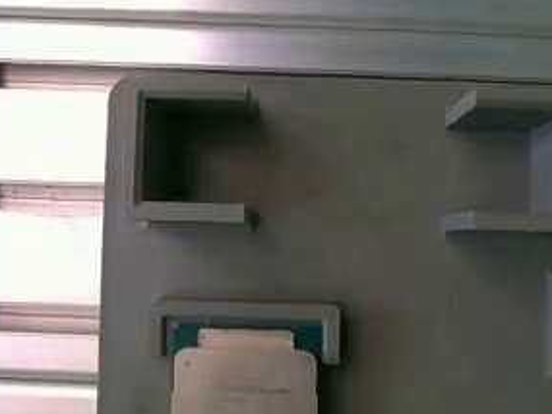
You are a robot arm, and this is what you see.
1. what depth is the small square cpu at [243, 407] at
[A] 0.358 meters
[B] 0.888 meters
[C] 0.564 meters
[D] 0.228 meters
[D] 0.228 meters
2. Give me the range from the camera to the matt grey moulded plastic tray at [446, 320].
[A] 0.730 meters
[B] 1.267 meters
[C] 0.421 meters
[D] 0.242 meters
[D] 0.242 meters
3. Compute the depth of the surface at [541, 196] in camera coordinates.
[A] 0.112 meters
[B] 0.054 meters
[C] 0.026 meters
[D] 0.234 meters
[D] 0.234 meters
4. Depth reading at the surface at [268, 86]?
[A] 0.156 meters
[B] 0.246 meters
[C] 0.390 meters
[B] 0.246 meters
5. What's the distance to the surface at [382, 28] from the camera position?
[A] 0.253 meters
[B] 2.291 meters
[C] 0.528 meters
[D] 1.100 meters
[A] 0.253 meters
